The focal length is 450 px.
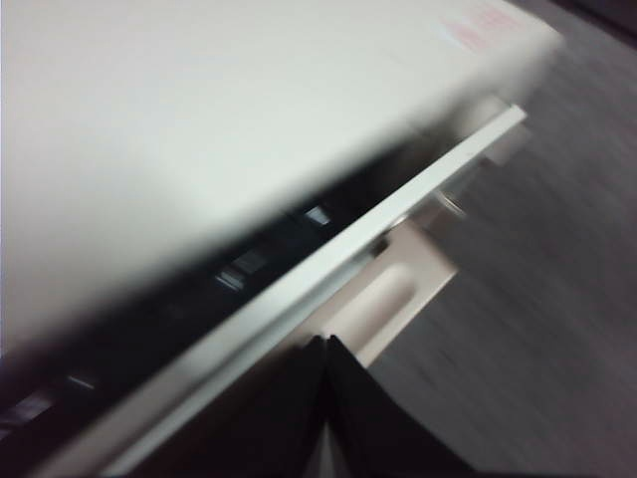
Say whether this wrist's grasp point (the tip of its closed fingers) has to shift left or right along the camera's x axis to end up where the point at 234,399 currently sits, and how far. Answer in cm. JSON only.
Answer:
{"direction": "left", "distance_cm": 2.5}

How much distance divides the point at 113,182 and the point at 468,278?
31.3 centimetres

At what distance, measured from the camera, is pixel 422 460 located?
6.6 centimetres

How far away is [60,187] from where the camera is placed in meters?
0.115

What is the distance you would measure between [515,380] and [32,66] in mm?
336

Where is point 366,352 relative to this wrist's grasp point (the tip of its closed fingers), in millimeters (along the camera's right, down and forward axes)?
(11, 3, 9)

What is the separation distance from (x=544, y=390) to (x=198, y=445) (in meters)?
0.292

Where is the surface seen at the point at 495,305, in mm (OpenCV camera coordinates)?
(136, 53, 364)

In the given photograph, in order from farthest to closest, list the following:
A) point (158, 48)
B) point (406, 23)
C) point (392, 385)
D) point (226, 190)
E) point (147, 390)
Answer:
point (392, 385)
point (406, 23)
point (158, 48)
point (226, 190)
point (147, 390)

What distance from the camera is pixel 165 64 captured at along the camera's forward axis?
146mm

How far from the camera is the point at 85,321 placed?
0.348ft

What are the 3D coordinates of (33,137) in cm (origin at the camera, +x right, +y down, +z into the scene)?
(-7.8, -2.7, 12.2)

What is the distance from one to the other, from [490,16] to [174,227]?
169 millimetres

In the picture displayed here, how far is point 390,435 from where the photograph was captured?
0.240 feet

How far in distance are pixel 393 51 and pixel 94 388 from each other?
0.148m

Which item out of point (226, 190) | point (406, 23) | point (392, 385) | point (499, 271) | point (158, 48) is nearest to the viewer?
point (226, 190)

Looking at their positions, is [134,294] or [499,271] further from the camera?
[499,271]

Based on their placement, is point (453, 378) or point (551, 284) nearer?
point (453, 378)

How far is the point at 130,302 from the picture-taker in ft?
0.367

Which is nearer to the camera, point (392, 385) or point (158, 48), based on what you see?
point (158, 48)

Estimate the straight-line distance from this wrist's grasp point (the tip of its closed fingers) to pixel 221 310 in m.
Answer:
0.032

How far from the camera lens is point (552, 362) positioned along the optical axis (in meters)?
0.344

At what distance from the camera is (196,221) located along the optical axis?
0.117 meters

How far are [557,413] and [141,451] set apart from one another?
311 millimetres

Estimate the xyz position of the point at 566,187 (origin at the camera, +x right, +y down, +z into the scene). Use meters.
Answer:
(0.242, -0.052, 0.457)

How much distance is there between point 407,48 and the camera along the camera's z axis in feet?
0.573

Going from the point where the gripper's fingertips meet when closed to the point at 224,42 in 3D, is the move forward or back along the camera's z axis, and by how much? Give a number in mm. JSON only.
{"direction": "forward", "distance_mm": 34}
